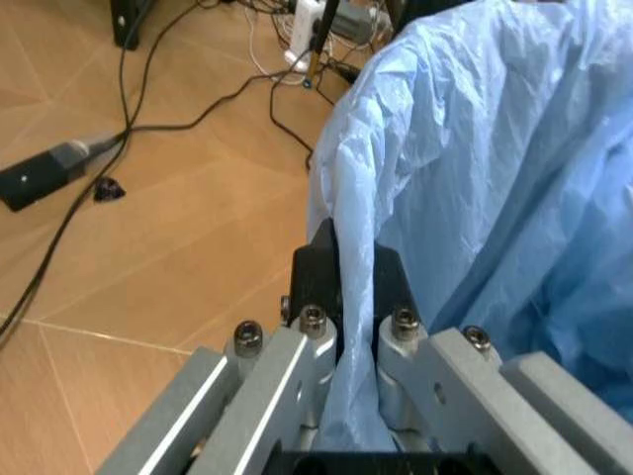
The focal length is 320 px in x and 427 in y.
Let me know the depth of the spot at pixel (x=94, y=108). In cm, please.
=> 73 cm.
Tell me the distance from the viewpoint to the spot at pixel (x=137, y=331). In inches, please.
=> 20 in.
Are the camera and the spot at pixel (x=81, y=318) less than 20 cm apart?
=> No.
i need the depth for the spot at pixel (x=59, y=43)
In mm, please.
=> 820 mm.
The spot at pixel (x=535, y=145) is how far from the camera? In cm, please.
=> 14 cm.
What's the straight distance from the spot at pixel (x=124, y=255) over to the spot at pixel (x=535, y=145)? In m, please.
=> 0.60 m.
